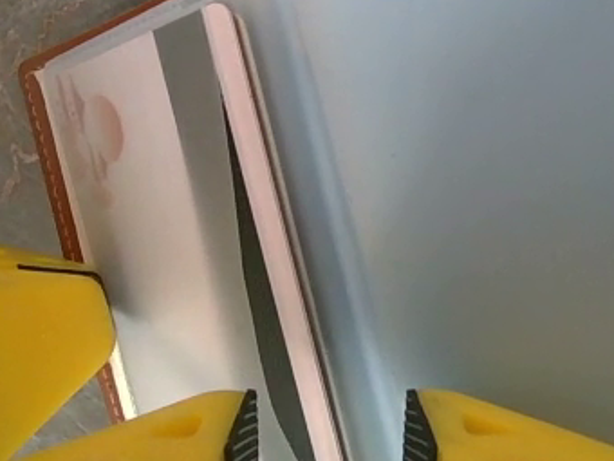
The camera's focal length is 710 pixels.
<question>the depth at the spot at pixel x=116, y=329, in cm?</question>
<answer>roughly 14.3 centimeters</answer>
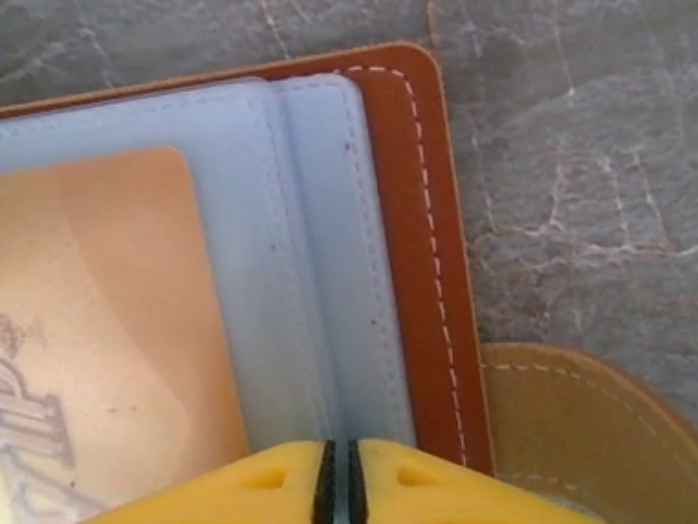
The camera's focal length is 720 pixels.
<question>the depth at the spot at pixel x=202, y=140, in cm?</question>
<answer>roughly 8.3 centimeters</answer>
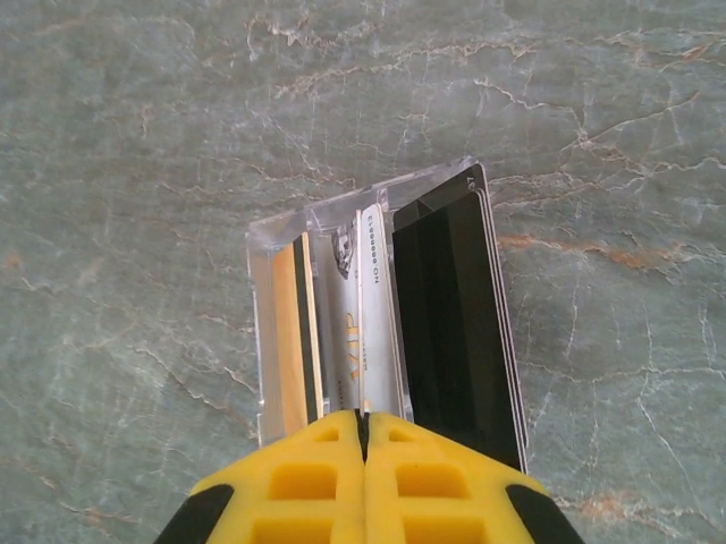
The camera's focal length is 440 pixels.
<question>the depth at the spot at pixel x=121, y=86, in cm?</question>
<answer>roughly 29.2 centimeters</answer>
